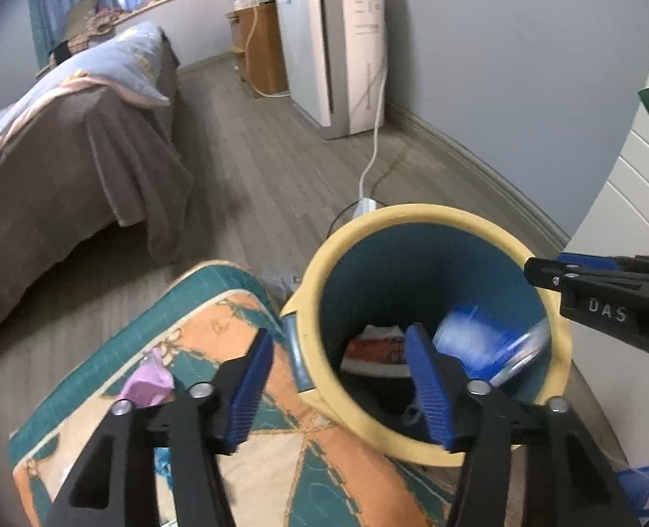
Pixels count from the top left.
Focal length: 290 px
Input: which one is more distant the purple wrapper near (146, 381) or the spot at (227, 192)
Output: The spot at (227, 192)
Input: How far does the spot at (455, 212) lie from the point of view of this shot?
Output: Approximately 11.6in
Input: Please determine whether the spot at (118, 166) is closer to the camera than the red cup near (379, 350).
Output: Nope
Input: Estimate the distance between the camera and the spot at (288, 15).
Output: Approximately 27.6in
